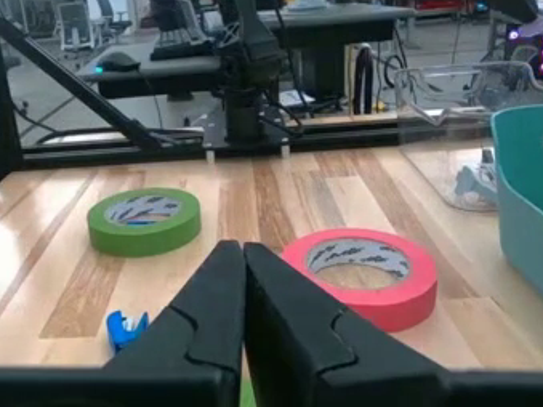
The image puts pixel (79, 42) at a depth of 4455 mm.
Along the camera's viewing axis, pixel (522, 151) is 472 mm out.
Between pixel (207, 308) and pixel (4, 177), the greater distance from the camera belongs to pixel (4, 177).
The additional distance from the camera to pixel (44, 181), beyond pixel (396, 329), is 309 mm.
